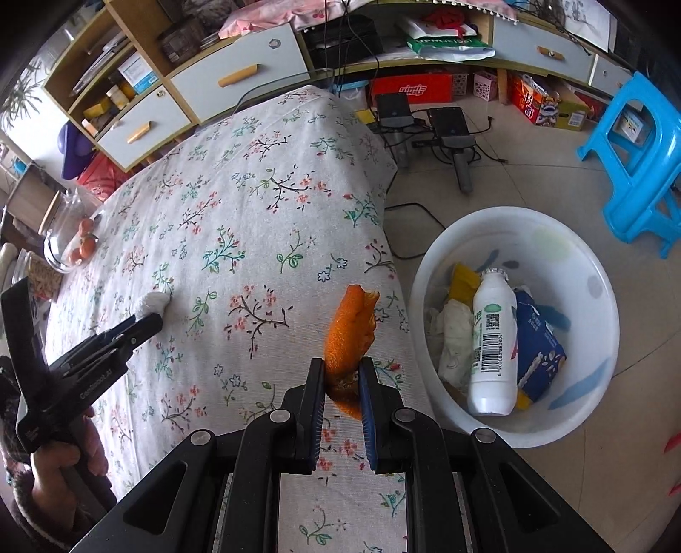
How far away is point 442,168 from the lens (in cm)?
57.6

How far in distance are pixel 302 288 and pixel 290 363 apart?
0.052 meters

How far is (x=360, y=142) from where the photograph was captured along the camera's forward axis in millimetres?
346

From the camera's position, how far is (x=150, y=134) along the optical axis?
56.4cm

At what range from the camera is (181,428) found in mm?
168

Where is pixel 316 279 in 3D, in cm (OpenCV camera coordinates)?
(-1.8, -1.4, 18.2)

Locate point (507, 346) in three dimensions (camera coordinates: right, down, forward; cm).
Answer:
(11.5, 3.3, 15.4)

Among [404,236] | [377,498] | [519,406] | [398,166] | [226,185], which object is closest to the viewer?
[377,498]

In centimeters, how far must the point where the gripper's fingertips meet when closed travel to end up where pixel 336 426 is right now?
4.4

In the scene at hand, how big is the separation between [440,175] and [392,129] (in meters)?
0.166

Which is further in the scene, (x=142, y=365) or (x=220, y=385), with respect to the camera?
(x=142, y=365)

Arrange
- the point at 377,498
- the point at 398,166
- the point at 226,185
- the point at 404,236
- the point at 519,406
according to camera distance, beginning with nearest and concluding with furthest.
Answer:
the point at 377,498 → the point at 519,406 → the point at 226,185 → the point at 404,236 → the point at 398,166

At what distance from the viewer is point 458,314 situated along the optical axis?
0.196 meters

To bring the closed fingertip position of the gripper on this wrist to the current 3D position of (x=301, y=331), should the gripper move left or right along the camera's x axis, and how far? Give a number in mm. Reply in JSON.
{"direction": "left", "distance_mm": 28}

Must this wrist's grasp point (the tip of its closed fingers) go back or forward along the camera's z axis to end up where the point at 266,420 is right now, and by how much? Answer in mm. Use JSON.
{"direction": "back", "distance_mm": 57}

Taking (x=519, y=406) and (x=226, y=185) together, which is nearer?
(x=519, y=406)

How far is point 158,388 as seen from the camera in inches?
7.30

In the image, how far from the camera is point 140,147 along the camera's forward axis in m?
0.595

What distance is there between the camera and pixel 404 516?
11.5 centimetres

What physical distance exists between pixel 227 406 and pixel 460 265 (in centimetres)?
22.9

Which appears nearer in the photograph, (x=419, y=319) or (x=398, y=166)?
(x=419, y=319)

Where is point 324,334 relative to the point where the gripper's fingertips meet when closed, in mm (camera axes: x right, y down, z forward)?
(-12, -14, 38)

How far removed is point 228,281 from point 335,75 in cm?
71.8

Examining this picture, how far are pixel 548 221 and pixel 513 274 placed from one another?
0.314 feet

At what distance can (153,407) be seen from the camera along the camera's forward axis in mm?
180

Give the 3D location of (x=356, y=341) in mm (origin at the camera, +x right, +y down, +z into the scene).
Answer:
(6, 19, 117)

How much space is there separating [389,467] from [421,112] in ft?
3.010
